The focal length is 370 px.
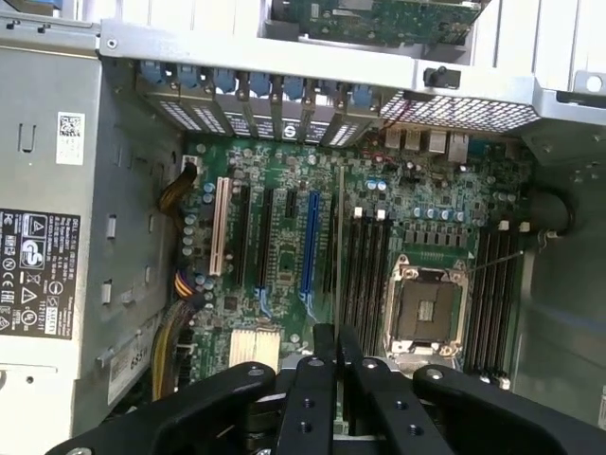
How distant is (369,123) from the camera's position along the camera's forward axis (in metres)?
0.248

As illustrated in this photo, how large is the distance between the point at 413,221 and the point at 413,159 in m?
0.057

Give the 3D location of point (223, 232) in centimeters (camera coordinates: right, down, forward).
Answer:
(-6.9, 0.1, 32.8)

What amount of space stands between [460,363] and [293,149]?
261 mm

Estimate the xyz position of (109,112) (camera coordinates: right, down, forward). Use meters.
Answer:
(-0.103, -0.064, 0.198)

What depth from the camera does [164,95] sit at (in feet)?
0.742

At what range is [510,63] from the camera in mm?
368

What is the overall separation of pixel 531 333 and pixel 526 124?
208mm

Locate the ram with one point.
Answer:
(340, 246)

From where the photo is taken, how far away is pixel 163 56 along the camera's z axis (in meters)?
0.183

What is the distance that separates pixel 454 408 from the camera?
0.317 ft

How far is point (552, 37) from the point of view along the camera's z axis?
1.212 feet

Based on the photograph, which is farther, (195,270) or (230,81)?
(195,270)

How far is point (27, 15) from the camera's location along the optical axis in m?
0.182

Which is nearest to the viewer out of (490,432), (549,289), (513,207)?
(490,432)

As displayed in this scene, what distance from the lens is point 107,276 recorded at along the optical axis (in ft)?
0.710

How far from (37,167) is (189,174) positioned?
0.345 feet

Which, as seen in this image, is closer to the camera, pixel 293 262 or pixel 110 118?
pixel 110 118
